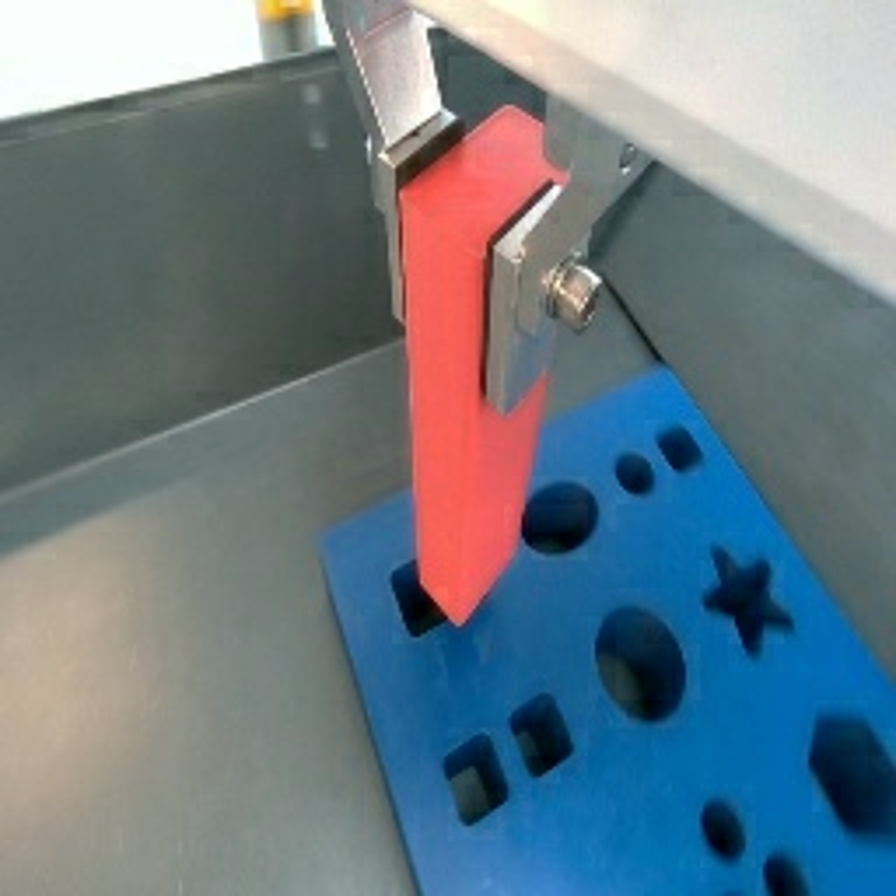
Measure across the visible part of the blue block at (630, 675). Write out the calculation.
Real size: about 23.4 cm
Edges: (381, 751), (839, 612)
Size in pixels = sqrt((839 - 381)^2 + (751 - 612)^2) = 479 px
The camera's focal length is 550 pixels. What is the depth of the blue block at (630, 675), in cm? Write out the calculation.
Distance = focal length * real size / size in pixels = 550 * 23.4 / 479 = 26.9 cm
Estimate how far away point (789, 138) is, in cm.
6.2
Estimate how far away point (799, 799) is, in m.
0.234
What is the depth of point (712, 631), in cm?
26.6
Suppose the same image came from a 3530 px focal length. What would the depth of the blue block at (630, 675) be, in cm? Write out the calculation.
Distance = focal length * real size / size in pixels = 3530 * 23.4 / 479 = 172.4 cm
